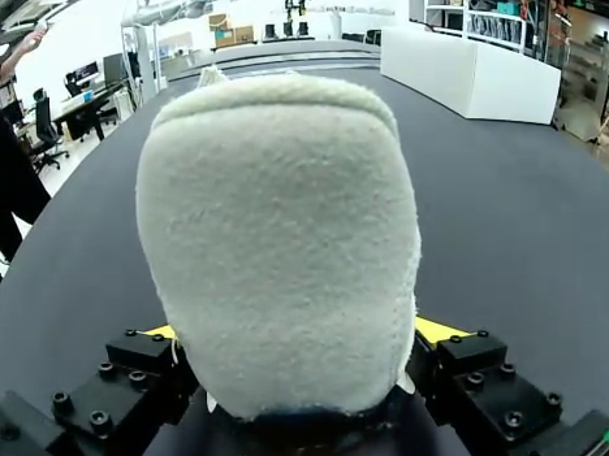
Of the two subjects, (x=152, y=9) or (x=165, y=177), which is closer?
(x=165, y=177)

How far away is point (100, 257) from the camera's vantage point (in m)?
0.187

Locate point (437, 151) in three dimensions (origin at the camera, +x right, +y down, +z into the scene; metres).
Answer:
(0.159, -0.091, 0.290)

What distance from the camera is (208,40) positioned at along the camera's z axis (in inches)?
129.91

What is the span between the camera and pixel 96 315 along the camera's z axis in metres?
0.145

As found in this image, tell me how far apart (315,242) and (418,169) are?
24.2 centimetres

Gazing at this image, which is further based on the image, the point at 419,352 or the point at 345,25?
the point at 345,25

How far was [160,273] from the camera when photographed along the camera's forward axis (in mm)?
61

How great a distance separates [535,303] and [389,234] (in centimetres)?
16.5

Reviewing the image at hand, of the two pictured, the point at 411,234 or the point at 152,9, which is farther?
the point at 152,9

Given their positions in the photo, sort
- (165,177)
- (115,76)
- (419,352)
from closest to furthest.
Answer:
(165,177)
(419,352)
(115,76)

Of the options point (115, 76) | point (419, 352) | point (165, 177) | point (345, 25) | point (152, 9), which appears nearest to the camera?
point (165, 177)

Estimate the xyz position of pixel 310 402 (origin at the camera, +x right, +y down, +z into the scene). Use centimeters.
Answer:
(0.2, 5.1, 6.8)

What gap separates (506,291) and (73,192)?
488 millimetres

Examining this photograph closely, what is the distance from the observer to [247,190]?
52mm

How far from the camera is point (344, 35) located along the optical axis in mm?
3085

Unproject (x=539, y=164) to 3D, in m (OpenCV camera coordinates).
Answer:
(0.331, -0.087, 0.272)

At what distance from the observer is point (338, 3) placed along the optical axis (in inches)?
114.03

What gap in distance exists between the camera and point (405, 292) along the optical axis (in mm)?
65

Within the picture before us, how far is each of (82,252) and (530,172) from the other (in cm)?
50.5

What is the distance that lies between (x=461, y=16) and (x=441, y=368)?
4937 millimetres

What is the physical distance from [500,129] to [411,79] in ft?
0.806

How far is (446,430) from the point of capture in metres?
0.090
